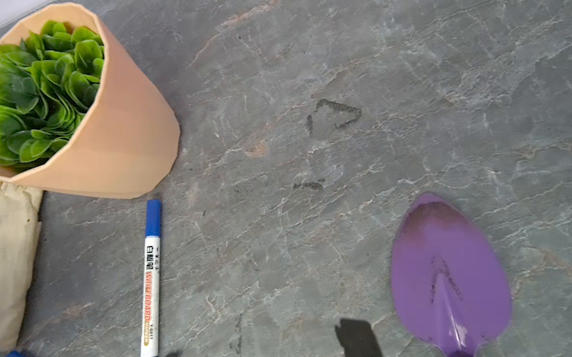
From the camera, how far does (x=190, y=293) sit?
28.7 centimetres

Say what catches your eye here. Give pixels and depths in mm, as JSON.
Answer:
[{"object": "plant pot", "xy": [121, 132], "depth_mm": 239}, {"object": "purple trowel", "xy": [451, 277], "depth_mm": 218}, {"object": "worktop", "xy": [451, 57], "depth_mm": 285}]

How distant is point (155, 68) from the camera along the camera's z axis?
14.50 inches

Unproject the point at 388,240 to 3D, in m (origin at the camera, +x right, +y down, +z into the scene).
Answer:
(0.080, 0.046, 0.259)

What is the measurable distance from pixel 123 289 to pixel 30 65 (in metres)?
0.20

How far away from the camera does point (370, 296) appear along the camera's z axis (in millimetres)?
251

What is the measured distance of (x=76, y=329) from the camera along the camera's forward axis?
1.006 ft

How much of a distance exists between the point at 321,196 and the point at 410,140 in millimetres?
85

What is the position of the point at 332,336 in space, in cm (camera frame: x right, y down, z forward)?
(3.5, 11.4, 25.0)

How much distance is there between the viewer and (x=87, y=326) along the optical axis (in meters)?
0.30

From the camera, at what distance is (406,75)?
0.956 ft

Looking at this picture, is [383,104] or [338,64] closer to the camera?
[383,104]

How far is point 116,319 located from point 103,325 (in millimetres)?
16

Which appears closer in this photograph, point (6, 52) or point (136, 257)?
point (6, 52)

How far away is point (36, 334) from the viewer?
12.46 inches

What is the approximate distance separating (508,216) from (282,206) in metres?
0.17

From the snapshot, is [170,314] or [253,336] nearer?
[253,336]

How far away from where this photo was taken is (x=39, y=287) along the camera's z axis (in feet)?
1.08
